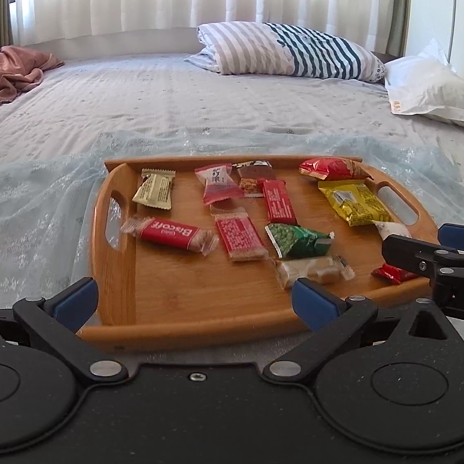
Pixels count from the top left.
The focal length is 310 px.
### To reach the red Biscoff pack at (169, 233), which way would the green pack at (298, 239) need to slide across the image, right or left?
left

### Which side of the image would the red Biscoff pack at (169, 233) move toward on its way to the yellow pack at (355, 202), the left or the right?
right

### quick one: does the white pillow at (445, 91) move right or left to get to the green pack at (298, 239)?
left

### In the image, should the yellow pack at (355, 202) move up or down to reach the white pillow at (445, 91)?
up

